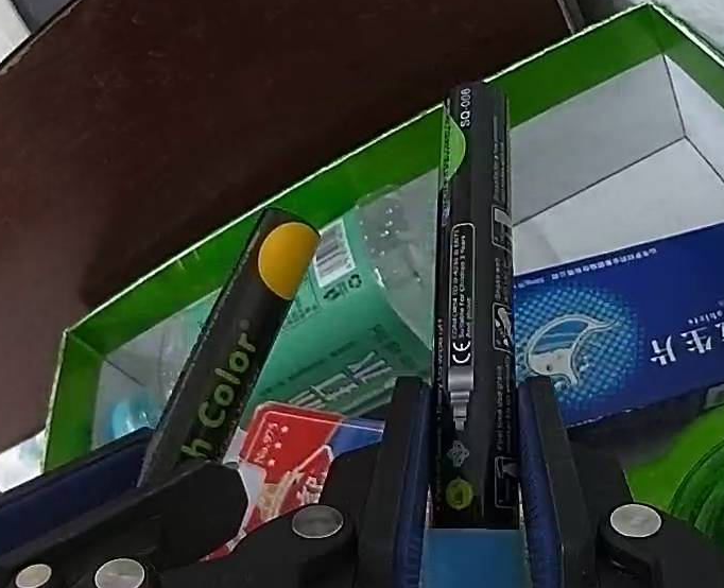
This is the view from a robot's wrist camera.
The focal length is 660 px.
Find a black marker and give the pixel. x=473, y=310
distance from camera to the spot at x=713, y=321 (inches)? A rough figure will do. 6 in or so.
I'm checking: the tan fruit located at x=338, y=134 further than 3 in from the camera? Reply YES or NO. I don't see any tan fruit in this image.
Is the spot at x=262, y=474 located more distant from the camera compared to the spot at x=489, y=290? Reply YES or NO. YES
